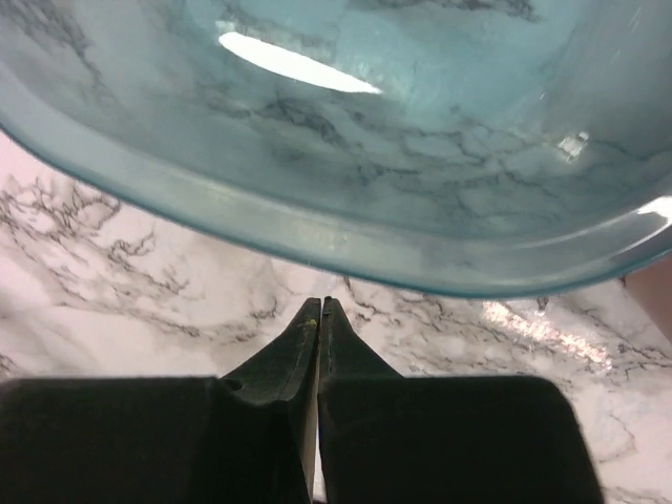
1. Tell me how far into the scene the spot at pixel [363, 89] sits, measured from the camera.
A: 17.9 cm
B: 35.6 cm
A
2. From the camera's viewpoint, is the spot at pixel [436, 59] closer in than the spot at pixel [39, 33]?
A: No
B: Yes
B
3. Between the spot at pixel [481, 95] and the spot at pixel [118, 464], which is further from where the shot was taken?
A: the spot at pixel [481, 95]
B: the spot at pixel [118, 464]
A
4. Say whether the spot at pixel [11, 267] is located less than 10 cm from the camera that shot this.
A: Yes
B: No
B
5. how far away is the spot at pixel [408, 306] from the camera in this shot
A: 9.4 cm
B: 20.3 cm
C: 43.7 cm
B
6. Length of the straight line joining the spot at pixel [481, 95] and the spot at pixel [11, 267]?
A: 28.8 cm
B: 45.2 cm
A
